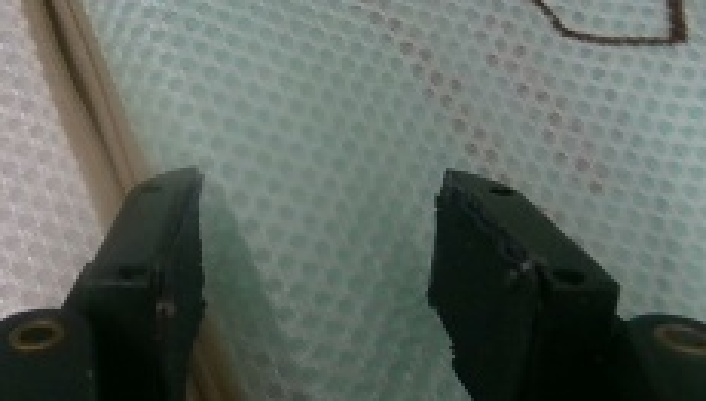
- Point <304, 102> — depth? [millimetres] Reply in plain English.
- The range from the camera to point <304, 102> is 138 mm.
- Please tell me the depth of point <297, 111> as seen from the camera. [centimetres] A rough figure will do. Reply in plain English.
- The estimated depth of point <297, 111> from the camera is 14 cm.
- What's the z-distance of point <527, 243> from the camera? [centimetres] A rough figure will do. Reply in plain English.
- The z-distance from the camera to point <527, 243> is 8 cm.
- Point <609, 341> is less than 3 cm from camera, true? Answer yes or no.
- No.
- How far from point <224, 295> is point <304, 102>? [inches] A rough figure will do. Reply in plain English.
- A straight line from point <304, 102> to point <224, 295> would be 2 in long.
